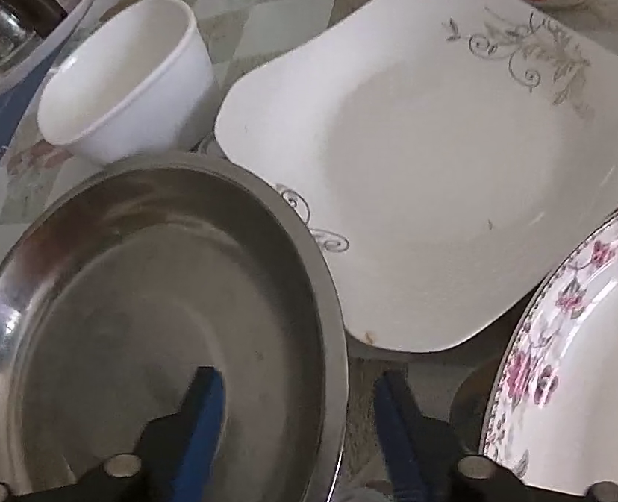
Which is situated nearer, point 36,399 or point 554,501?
point 554,501

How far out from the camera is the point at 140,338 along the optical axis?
210 mm

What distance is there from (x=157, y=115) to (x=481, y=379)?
0.627 feet

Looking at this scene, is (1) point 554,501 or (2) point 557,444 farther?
(2) point 557,444

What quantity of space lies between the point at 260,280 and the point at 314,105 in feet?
0.299

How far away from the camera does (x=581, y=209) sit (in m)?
0.143

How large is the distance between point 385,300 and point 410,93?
4.38 inches

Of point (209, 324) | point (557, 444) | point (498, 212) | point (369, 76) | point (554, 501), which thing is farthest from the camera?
point (369, 76)

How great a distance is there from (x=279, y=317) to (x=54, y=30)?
46.9 centimetres

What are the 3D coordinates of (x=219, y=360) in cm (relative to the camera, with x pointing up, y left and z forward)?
(-4.7, 3.8, 19.0)

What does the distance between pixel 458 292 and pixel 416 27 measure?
0.147 metres

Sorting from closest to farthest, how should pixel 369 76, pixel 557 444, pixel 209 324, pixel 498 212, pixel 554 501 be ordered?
1. pixel 554 501
2. pixel 557 444
3. pixel 498 212
4. pixel 209 324
5. pixel 369 76

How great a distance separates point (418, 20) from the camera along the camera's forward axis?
0.215 m

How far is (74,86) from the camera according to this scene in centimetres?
25.6

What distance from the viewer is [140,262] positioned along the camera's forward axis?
0.231 m

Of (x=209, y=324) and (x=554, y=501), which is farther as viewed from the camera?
(x=209, y=324)

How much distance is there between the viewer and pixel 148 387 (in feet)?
0.644

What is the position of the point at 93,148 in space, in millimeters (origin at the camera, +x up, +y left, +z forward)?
(53, 111, 215)

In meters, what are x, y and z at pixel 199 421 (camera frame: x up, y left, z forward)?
(-0.037, 0.023, 0.092)

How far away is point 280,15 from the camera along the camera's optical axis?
288 mm

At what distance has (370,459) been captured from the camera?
15.1 cm

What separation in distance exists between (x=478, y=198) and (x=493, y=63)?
0.257ft

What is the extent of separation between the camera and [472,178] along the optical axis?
18.0 cm
